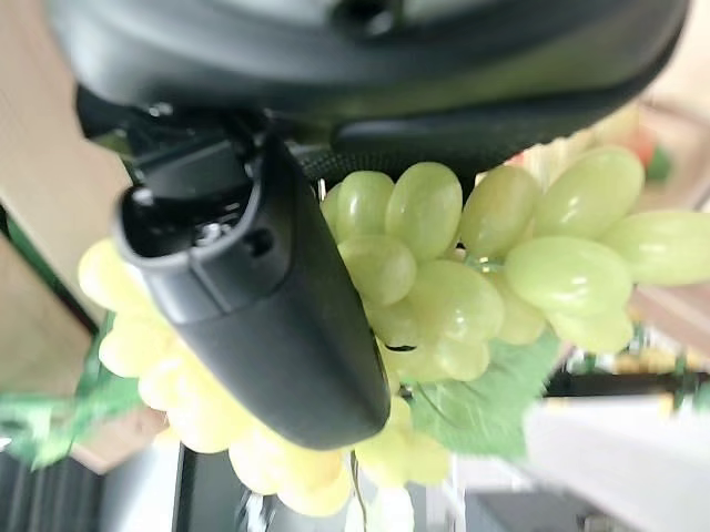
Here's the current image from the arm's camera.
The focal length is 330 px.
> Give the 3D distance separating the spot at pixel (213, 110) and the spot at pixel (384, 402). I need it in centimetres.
about 7.6 centimetres
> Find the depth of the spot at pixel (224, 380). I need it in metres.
about 0.065 metres
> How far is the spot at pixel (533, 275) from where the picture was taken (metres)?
about 0.089 metres
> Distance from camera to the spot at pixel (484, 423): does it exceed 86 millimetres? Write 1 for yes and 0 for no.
1
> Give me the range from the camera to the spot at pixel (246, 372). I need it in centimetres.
about 6.2 centimetres
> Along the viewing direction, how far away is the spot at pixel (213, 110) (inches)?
about 1.9 inches
